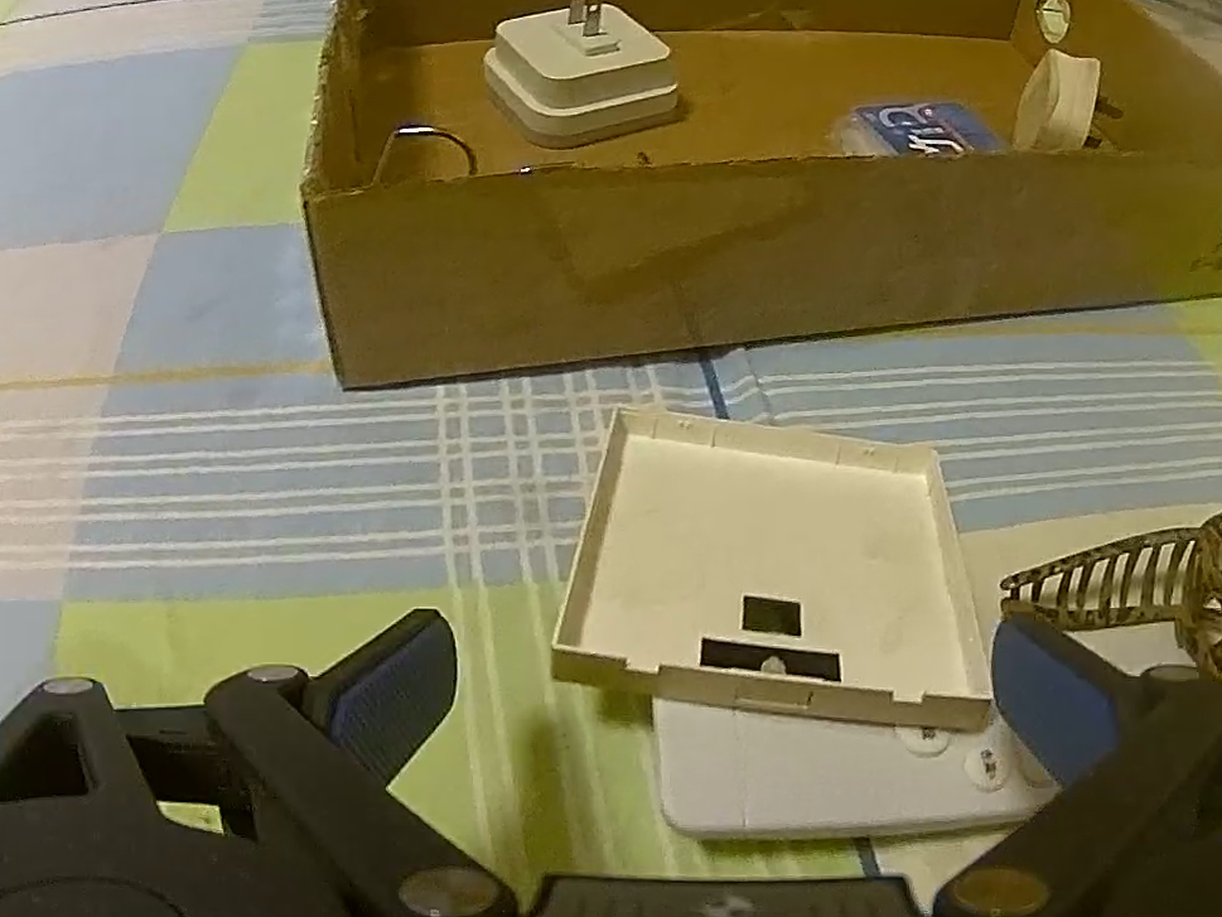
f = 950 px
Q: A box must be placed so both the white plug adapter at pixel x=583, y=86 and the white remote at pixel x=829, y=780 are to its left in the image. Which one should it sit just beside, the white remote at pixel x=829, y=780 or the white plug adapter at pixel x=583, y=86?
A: the white remote
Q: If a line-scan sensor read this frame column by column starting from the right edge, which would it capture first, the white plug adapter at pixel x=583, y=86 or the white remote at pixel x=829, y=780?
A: the white remote
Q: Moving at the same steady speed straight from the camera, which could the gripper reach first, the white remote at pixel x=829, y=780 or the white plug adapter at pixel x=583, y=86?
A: the white remote
